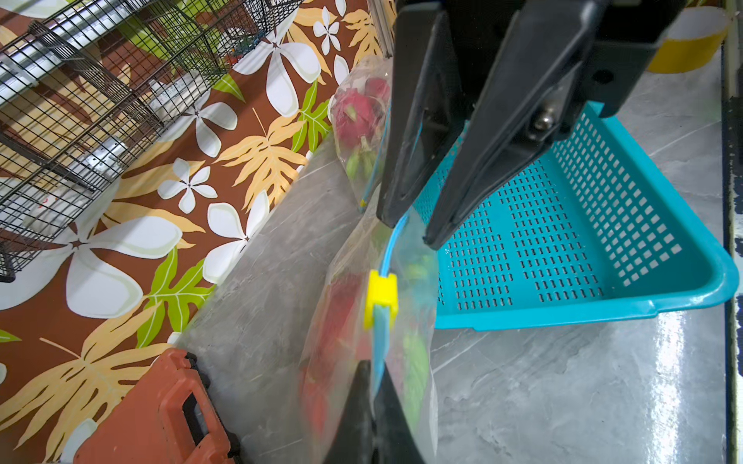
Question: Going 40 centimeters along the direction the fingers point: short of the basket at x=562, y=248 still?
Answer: No.

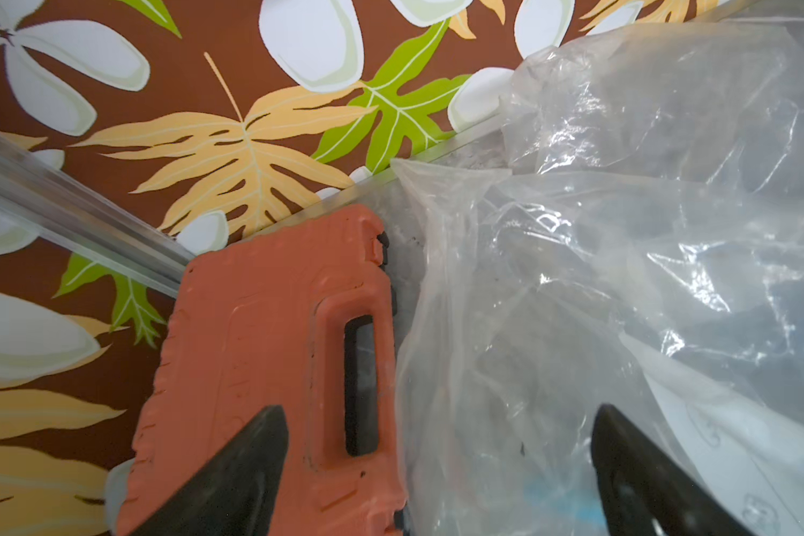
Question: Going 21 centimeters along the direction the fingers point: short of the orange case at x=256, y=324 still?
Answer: No.

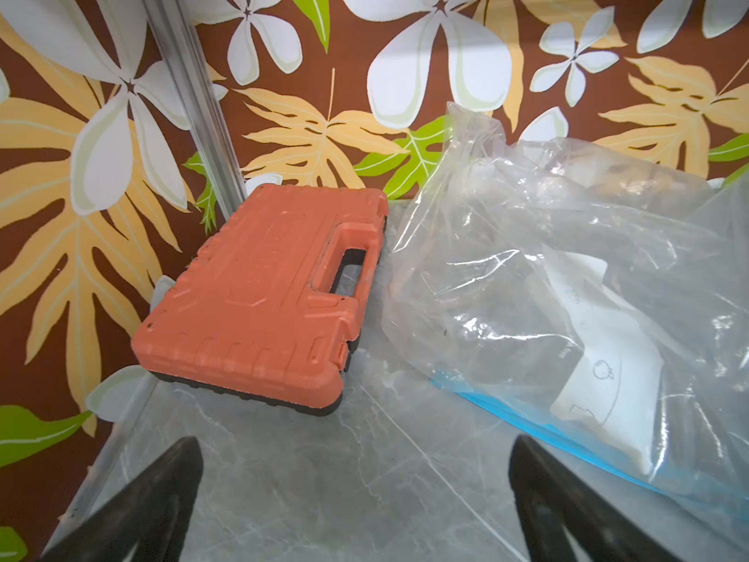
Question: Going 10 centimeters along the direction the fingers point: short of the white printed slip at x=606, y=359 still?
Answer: No.

